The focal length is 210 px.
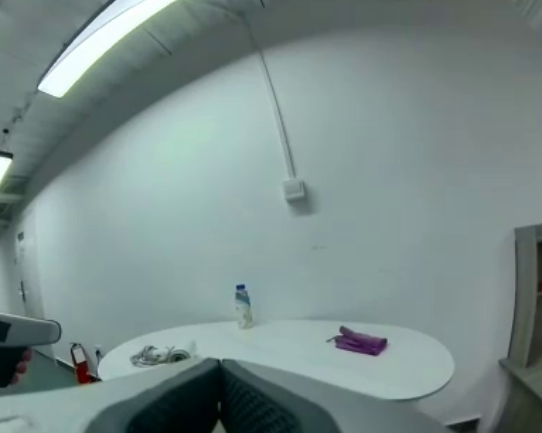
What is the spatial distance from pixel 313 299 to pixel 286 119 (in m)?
0.89

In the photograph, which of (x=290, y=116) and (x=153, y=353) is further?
(x=290, y=116)

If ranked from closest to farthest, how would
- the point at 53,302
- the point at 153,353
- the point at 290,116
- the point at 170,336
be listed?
the point at 153,353, the point at 170,336, the point at 290,116, the point at 53,302

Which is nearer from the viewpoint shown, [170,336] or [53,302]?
[170,336]

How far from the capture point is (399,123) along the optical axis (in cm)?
96.8

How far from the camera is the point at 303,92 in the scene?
109.7 centimetres

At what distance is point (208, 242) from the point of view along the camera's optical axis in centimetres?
112.4

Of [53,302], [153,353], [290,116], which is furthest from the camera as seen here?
[53,302]

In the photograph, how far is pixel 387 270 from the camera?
0.91m

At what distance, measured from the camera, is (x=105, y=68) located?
129.8cm

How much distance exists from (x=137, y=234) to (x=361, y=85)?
157.7 cm

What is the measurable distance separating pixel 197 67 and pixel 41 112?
1724 mm

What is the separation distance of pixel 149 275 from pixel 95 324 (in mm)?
925

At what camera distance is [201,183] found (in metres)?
1.18

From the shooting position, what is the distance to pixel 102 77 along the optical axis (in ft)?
4.45

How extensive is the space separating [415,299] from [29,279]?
4.32 metres

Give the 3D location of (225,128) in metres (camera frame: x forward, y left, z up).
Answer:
(1.183, 0.240, 0.508)

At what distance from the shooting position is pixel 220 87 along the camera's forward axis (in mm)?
1230

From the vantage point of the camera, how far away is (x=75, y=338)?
4.554ft

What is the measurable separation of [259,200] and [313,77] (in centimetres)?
72.3

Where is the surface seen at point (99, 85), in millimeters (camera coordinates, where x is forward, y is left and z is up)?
(1422, 1423, 1258)

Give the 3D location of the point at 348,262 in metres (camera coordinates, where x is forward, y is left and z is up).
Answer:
(0.951, -0.353, -0.196)

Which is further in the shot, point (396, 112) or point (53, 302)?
point (53, 302)
